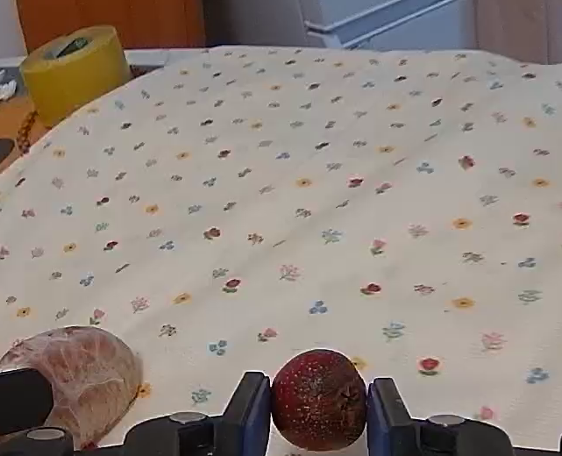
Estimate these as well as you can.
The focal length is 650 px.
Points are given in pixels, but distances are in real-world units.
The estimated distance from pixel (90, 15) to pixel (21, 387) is 1.069 meters.
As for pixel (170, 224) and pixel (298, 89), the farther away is pixel (298, 89).
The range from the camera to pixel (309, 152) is 0.351 meters.
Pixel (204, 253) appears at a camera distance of 0.294 meters.
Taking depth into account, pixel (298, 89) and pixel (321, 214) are 0.145 meters apart.
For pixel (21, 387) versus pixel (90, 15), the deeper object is pixel (90, 15).
